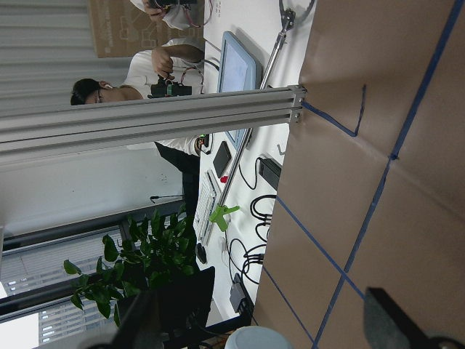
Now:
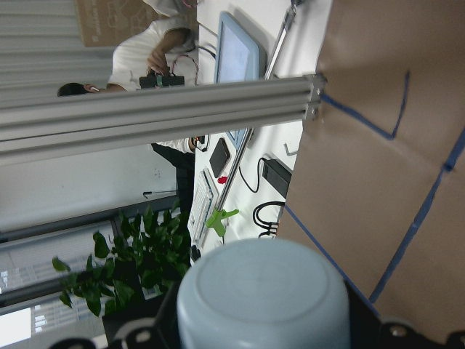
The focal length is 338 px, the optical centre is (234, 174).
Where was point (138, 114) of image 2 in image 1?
[156, 117]
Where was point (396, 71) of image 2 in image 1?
[356, 83]
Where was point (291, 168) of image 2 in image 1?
[281, 164]
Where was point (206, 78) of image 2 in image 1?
[211, 87]
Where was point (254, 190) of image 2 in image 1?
[252, 187]
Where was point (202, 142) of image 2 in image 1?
[206, 146]
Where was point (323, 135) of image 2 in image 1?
[305, 135]
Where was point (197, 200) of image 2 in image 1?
[201, 199]
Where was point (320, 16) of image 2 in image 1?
[305, 38]
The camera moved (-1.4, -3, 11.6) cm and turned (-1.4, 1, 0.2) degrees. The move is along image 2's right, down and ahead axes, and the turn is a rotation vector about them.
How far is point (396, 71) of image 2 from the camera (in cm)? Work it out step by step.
Same point in image 1: (356, 83)
Lens distortion: small
Without the rotation = (356, 83) rotated by (1.4, -1, -0.2) degrees = (350, 74)
Disparity in x = 350 - 396 = -46 px
Pixels from centre = 350 - 234 = 116 px
Depth = (focal length * move right - pixels from centre * move ahead) / disparity = (338 * (-1.4) - 116 * 11.6) / (-46) = (-473.2 - 1345.6) / (-46) = -1818.8 / (-46) = 39.5 cm
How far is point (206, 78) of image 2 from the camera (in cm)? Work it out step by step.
Same point in image 1: (211, 87)
Lens distortion: small
Without the rotation = (211, 87) rotated by (1.4, -1, -0.2) degrees = (205, 78)
Disparity in x = 205 - 206 = -1 px, too small to triangulate
Depth by eye: about 110.6 cm
